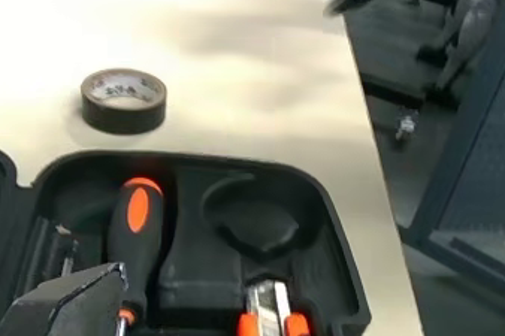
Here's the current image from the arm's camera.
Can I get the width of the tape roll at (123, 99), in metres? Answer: I'd say 0.048 metres.
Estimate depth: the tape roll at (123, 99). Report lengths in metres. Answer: Close to 0.366 metres.
